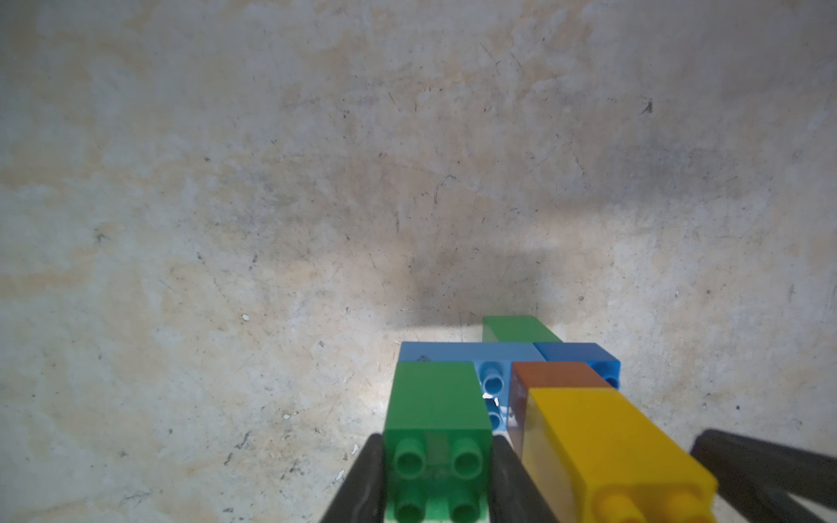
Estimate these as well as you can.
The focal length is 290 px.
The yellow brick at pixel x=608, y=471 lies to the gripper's right.
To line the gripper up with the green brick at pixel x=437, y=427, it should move 2 mm right and 21 mm up.
